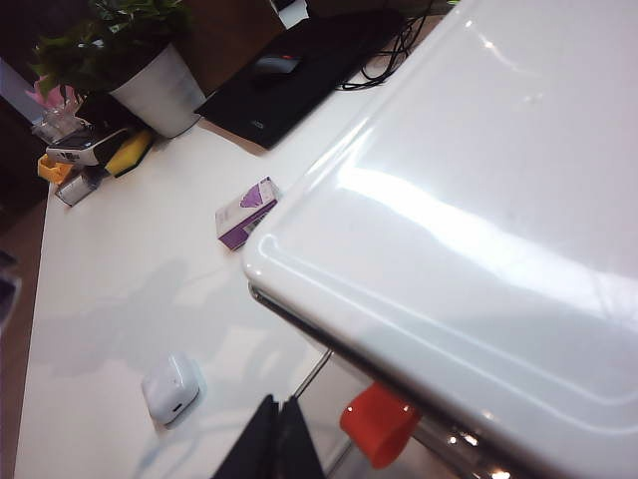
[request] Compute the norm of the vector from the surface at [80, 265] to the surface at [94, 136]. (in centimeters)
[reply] 44.7 cm.
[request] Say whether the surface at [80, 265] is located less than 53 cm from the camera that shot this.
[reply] No.
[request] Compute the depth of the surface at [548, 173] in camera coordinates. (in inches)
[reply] 4.1 in.
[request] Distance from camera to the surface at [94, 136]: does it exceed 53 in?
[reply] No.
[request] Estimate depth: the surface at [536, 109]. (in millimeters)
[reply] 123 mm.
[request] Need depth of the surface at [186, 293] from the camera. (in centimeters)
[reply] 48.4 cm.
